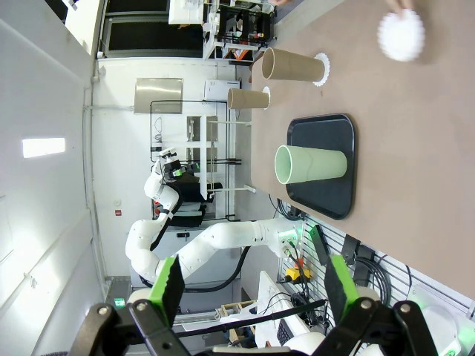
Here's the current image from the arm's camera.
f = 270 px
Next: overall length of the cup at pixel column 297, row 165. I need it in centimetres. Format: JSON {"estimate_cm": 17.6}
Is the cup at pixel column 297, row 165 small enough across to fit a 4 centimetres opening? Format: JSON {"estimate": false}
How far are the cup at pixel column 297, row 165 and the tray at pixel column 329, row 196 from each other, in centimetres? Format: JSON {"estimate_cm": 19.0}
